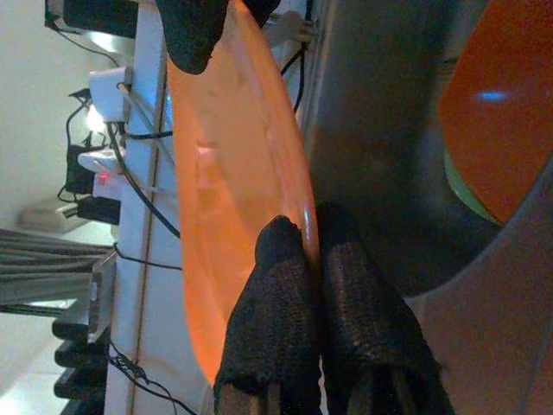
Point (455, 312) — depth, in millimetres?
129 mm or so.

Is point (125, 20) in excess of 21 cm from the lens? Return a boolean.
True

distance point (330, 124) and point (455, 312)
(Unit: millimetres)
Approximately 333 mm.

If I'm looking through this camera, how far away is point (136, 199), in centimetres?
It's about 49.1 cm away.

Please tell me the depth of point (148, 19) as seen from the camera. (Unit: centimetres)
44.7 cm.

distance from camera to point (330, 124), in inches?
The camera is 16.9 in from point (330, 124).

